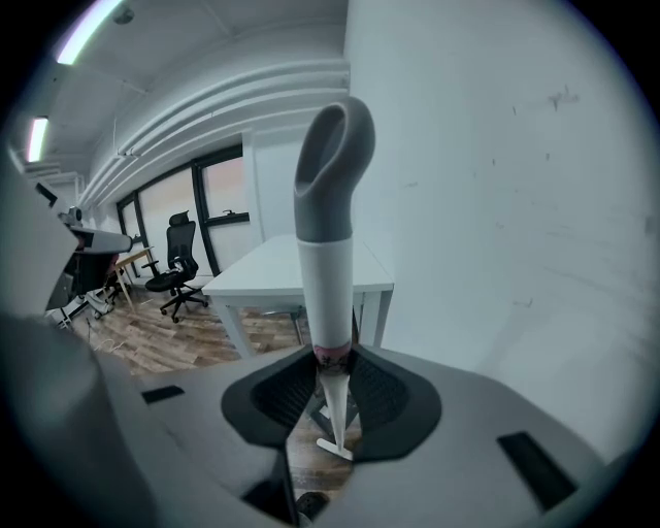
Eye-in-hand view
[request] distance from the surface at column 303, row 222 to the surface at column 206, row 338? (in cm)
[reply] 168.6
[request] How far into the scene is the white handle seen at column 327, row 278, counting from the camera? (in cm)
[reply] 6.9
